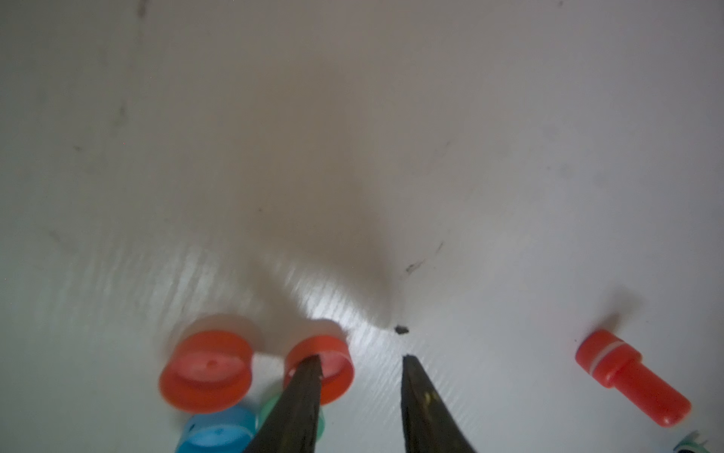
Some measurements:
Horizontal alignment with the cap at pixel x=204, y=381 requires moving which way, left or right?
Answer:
Left
